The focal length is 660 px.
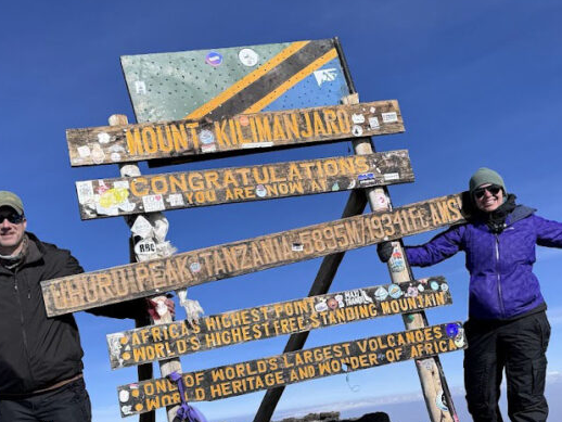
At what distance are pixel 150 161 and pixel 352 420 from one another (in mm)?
4084

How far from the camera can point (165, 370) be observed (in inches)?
212

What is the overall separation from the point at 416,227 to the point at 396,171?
0.60 meters

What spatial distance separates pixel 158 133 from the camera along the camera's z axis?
601 cm

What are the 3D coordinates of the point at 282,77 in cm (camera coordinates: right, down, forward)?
(1, -135, 681)

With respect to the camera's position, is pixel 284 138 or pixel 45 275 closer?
pixel 45 275

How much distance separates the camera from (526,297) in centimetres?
632

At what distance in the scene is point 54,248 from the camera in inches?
219

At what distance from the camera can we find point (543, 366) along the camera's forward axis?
6.35 m

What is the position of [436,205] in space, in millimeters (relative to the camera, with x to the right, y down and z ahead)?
(1536, -48, 6565)

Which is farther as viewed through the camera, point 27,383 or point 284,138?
point 284,138

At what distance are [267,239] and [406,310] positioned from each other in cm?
148

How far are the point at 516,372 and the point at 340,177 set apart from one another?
8.32ft

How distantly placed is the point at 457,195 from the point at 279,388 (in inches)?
103

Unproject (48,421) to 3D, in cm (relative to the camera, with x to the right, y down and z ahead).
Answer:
(-183, 165, 503)

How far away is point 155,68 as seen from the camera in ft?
20.8

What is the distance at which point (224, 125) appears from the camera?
630 cm

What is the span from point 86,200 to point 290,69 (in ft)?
8.47

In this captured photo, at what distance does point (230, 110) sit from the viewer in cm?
648

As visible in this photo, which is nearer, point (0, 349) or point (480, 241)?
point (0, 349)

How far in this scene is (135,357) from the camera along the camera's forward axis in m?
5.25
